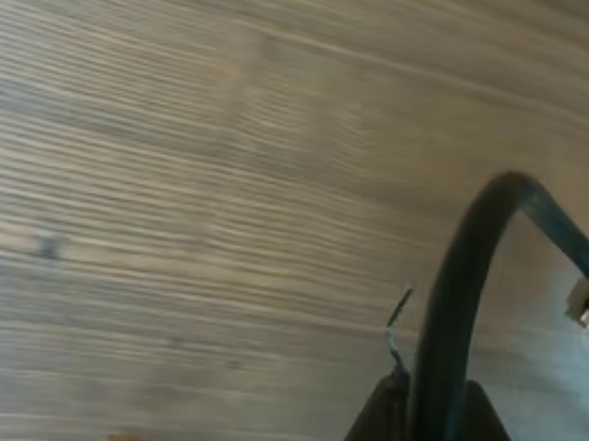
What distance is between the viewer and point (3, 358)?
0.28 metres

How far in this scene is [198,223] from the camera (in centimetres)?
28.4

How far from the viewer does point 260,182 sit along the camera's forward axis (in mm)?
286

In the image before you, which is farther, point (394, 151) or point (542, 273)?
point (542, 273)

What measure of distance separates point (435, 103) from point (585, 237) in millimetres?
97

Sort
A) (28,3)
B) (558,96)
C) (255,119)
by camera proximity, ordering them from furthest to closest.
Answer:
(558,96) → (255,119) → (28,3)

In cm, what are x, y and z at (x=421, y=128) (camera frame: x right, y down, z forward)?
(5.3, -3.8, 29.8)

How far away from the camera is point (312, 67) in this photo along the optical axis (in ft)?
0.93

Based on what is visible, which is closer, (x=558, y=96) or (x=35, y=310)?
(x=35, y=310)

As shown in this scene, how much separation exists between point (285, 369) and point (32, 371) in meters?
0.09

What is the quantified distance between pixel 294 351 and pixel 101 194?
3.68 inches

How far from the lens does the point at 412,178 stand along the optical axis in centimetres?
30.0

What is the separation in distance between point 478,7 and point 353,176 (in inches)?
3.50

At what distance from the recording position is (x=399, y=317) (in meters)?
0.31

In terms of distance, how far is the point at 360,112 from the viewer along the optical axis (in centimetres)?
29.1

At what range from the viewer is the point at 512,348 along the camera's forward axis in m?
0.32

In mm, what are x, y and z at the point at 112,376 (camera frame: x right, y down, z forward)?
(-62, 55, 284)

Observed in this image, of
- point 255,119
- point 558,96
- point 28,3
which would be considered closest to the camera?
point 28,3

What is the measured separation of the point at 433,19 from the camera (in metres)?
0.29

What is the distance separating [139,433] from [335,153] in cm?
12.5

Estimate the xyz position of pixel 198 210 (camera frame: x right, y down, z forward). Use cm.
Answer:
(-3.3, -0.4, 28.3)

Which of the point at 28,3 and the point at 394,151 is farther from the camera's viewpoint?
the point at 394,151

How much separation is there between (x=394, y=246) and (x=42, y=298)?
0.13 metres
